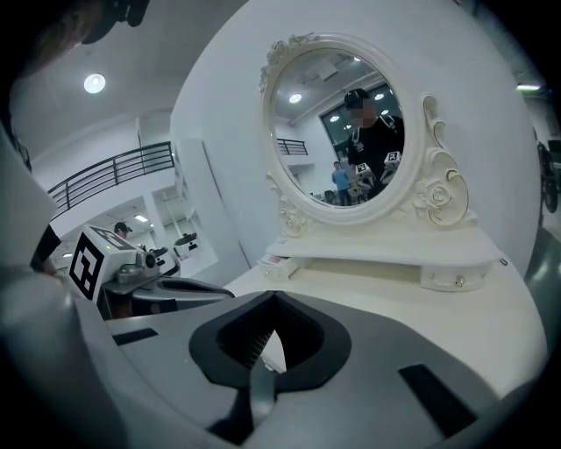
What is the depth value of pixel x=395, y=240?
29.2 centimetres
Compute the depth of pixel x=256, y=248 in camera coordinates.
103.2 centimetres
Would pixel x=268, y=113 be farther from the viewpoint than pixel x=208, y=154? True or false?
False
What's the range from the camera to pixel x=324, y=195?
46.4 centimetres
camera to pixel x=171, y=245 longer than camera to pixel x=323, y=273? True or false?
True
